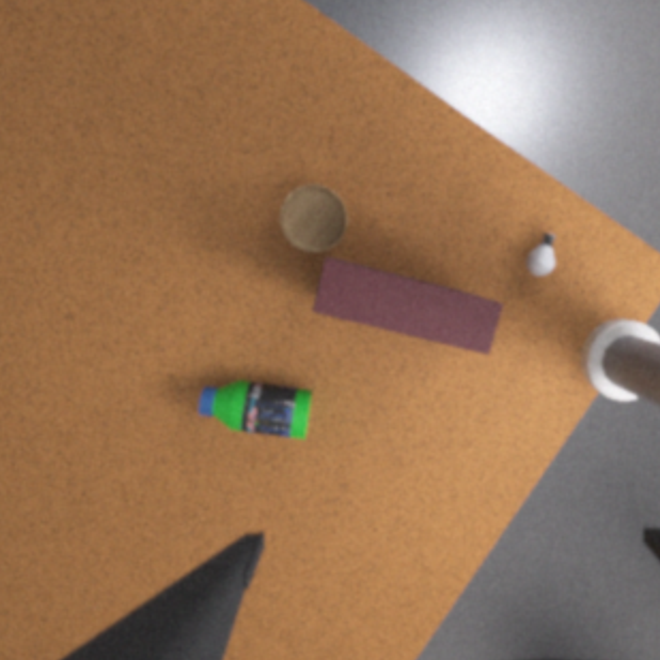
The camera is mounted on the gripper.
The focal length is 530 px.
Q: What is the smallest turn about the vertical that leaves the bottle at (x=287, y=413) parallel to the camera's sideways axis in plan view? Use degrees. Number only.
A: 8
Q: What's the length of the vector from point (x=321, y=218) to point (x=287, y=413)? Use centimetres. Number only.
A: 20.6
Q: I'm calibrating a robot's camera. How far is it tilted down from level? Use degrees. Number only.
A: 81
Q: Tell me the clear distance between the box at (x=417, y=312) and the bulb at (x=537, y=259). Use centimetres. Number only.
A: 6.7
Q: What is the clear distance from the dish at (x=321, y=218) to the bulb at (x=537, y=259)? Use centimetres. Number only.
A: 19.9
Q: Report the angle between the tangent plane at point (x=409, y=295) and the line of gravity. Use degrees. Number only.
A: 90
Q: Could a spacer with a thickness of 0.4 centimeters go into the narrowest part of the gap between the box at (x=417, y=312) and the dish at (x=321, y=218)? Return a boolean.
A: true
